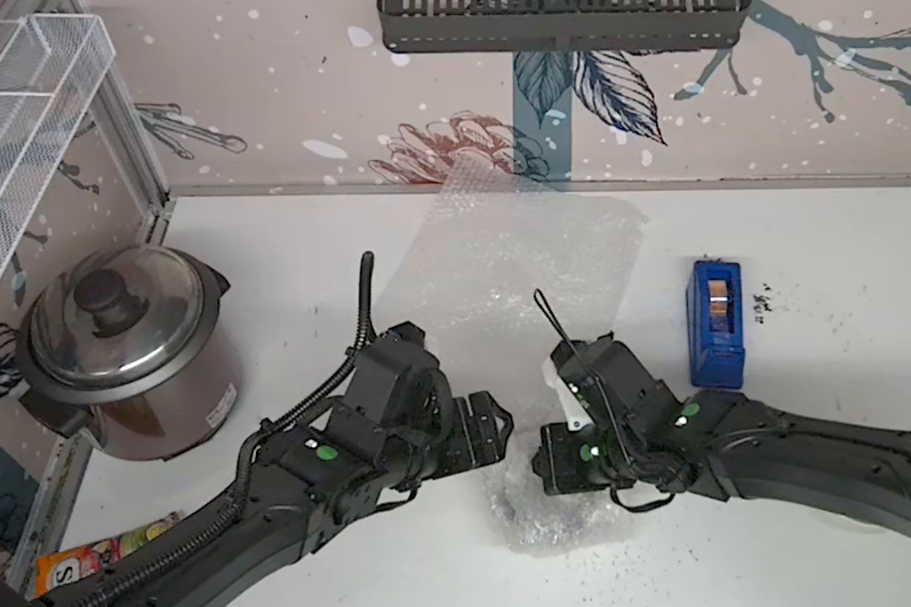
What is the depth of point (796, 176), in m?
1.283
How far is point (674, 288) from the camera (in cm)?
111.7
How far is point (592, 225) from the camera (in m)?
1.186
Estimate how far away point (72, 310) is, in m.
0.847
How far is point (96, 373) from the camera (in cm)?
85.4
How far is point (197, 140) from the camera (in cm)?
121.7
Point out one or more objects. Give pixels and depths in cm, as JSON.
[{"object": "steel rice cooker", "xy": [128, 349], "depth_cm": 86.6}]
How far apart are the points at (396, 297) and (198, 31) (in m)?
0.433
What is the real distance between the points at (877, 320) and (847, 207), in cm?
21.8
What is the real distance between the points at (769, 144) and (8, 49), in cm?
98.5
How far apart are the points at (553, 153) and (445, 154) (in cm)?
16.2
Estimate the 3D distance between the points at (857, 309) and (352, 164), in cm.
74.9
